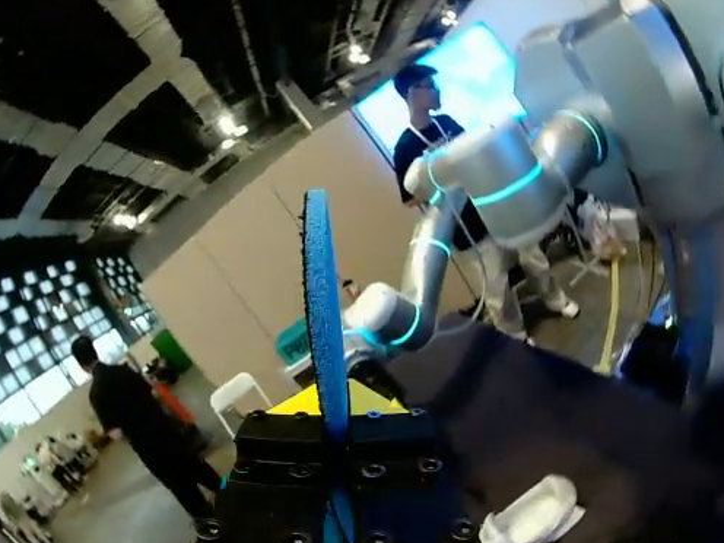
Does the surface at (374, 208) fall at a range of less than 4m from the camera? Answer in JSON.
=> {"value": true}
Which has the larger depth value, the surface at (556, 396) or the surface at (380, 219)? Answer in JSON.
=> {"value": "surface at (380, 219)"}
Which one is more in the foreground, the surface at (499, 483) or the surface at (280, 162)? Answer in JSON.
=> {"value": "surface at (499, 483)"}
